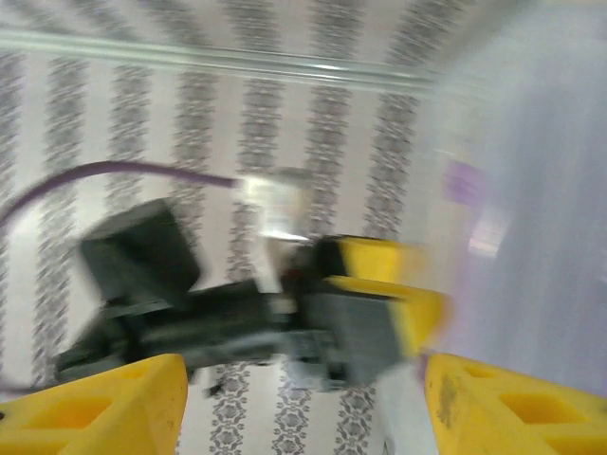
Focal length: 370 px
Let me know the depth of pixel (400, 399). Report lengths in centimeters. About 70.8 centimeters.
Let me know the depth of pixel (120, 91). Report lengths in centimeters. About 74.8 centimeters.
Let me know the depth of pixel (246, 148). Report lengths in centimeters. About 74.7 centimeters.
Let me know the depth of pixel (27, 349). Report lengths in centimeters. About 79.2 centimeters.
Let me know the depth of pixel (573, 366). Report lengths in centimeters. About 26.3 centimeters.
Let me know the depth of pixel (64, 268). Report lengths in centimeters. About 77.7 centimeters.
